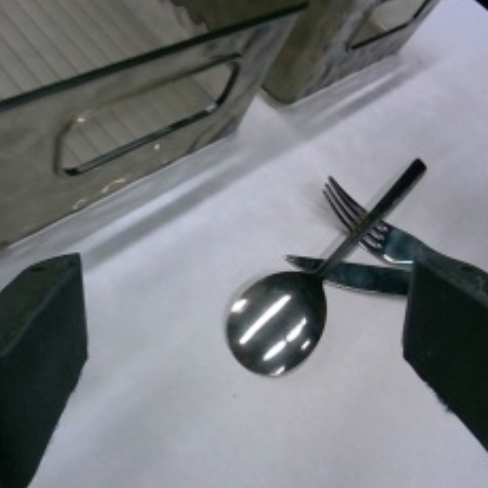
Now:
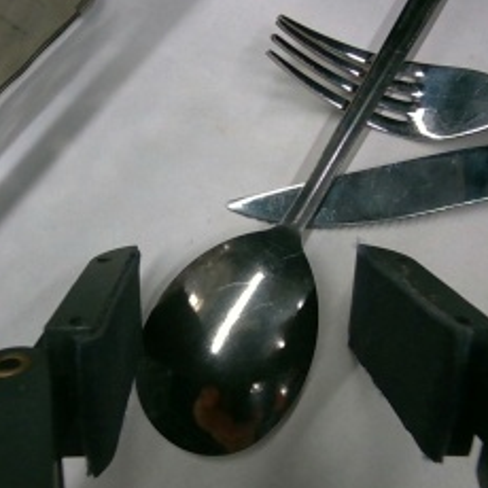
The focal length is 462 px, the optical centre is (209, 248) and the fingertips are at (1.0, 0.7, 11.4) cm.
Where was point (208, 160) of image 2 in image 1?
[278, 231]
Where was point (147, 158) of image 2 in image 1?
[248, 219]
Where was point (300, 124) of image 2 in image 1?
[326, 231]
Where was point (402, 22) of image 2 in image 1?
[383, 202]
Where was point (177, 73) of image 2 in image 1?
[269, 183]
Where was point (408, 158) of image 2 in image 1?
[375, 265]
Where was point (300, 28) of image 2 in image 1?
[337, 185]
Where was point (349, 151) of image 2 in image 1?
[348, 252]
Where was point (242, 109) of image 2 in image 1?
[299, 213]
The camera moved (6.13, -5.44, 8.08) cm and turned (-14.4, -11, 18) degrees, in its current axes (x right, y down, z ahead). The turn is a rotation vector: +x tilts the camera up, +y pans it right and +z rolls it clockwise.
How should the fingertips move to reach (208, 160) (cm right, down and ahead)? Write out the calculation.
Match in image 1: (278, 231)
Lens distortion: small
Without the rotation = (278, 231) rotated by (14.4, 11, -18) degrees = (348, 71)
Disparity in x = 348 − 208 = 140 px
Pixels from centre = 348 − 209 = 139 px
Depth = (focal length × move right − pixels from centre × move ahead) / disparity = (462 × 6.13 − 139 × 8.08) / 140 = (2832.06 − 1123.12) / 140 = 1708.94 / 140 = 12.2 cm
Right of the camera = (x − centre x) × depth / focal length = (208 − 209) × 12.2 / 462 = 0.0 cm
Down from the camera = (y − centre y) × depth / focal length = (160 − 248) × 12.2 / 462 = -2.3 cm
From the fingertips = (right, down, depth) − fingertips = (0.0, -2.3, 12.2) − (1.0, 0.7, 11.4) = (-1.0, -3.0, 0.8) cm
Between the fingers? no
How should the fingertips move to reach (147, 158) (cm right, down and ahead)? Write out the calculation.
Match in image 1: (248, 219)
Lens distortion: small
Without the rotation = (248, 219) rotated by (14.4, 11, -18) degrees = (312, 70)
Disparity in x = 312 − 147 = 165 px
Pixels from centre = 312 − 209 = 103 px
Depth = (focal length × move right − pixels from centre × move ahead) / disparity = (462 × 6.13 − 103 × 8.08) / 165 = (2832.06 − 832.24) / 165 = 1999.82 / 165 = 12.1 cm
Right of the camera = (x − centre x) × depth / focal length = (147 − 209) × 12.1 / 462 = -1.6 cm
Down from the camera = (y − centre y) × depth / focal length = (158 − 248) × 12.1 / 462 = -2.4 cm
From the fingertips = (right, down, depth) − fingertips = (-1.6, -2.4, 12.1) − (1.0, 0.7, 11.4) = (-2.6, -3.1, 0.7) cm
Between the fingers? no
